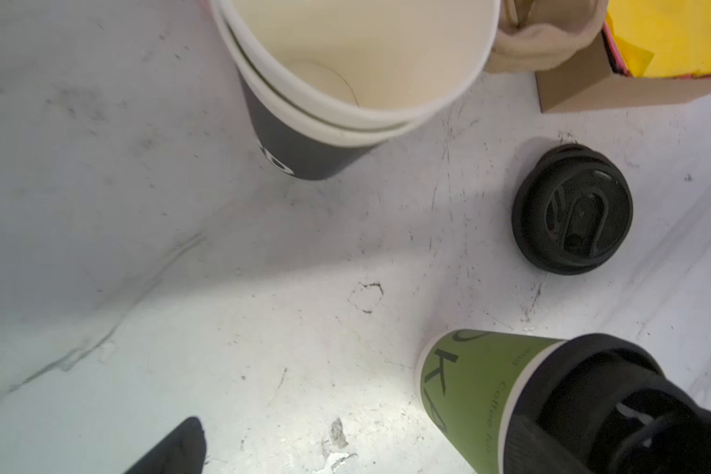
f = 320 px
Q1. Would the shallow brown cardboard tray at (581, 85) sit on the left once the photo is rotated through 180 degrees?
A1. Yes.

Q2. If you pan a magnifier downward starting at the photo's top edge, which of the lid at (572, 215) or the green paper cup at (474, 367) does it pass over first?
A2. The lid.

